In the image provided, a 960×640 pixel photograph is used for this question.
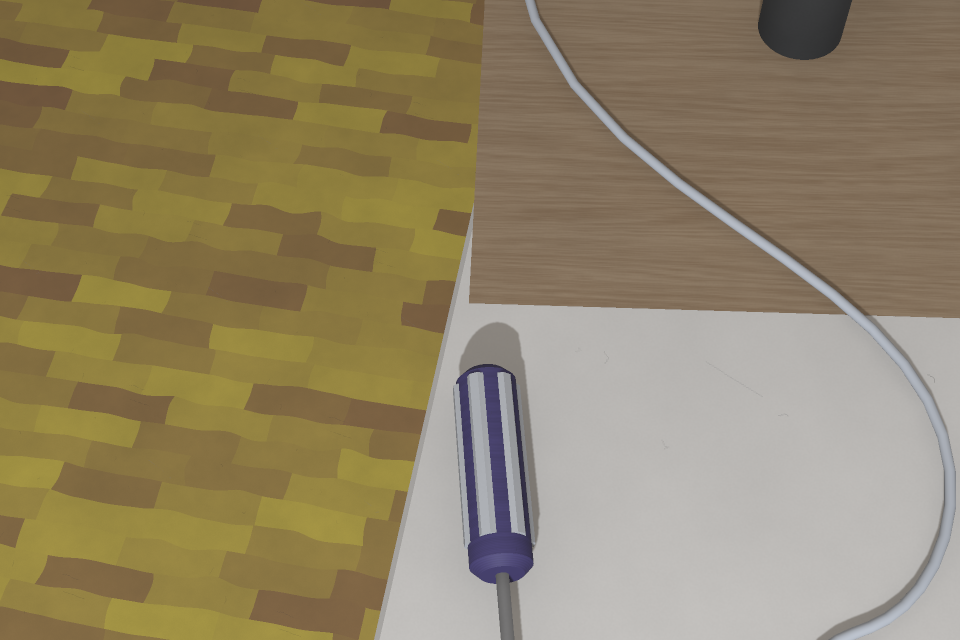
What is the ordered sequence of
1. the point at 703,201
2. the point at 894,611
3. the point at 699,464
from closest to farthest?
the point at 894,611 → the point at 699,464 → the point at 703,201

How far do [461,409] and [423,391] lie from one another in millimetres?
857

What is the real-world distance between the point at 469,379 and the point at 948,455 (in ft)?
0.53

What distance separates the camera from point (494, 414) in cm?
48.1

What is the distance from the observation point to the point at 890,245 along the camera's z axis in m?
0.54

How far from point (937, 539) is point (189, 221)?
107.4cm

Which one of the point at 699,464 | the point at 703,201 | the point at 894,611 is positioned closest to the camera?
the point at 894,611

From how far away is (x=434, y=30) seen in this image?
157.8 cm

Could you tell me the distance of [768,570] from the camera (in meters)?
0.47

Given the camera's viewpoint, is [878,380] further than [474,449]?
Yes

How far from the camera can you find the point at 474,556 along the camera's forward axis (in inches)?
18.07

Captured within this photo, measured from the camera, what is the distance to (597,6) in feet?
1.98

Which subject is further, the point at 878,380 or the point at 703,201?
the point at 703,201

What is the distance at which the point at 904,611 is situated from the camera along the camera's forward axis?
0.46 meters

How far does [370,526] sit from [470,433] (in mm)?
810

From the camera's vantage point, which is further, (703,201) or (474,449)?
(703,201)

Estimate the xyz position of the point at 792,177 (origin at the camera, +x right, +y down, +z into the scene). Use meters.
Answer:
(0.118, -0.054, 0.557)

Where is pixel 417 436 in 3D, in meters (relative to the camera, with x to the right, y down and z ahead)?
(-0.056, 0.104, 1.318)

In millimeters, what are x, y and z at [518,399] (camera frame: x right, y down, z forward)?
(13, 27, 494)

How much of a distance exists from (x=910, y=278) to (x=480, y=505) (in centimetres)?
18.5

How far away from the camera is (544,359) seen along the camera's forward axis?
516mm

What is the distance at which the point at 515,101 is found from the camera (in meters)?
0.58

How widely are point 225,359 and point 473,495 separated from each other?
3.030 ft
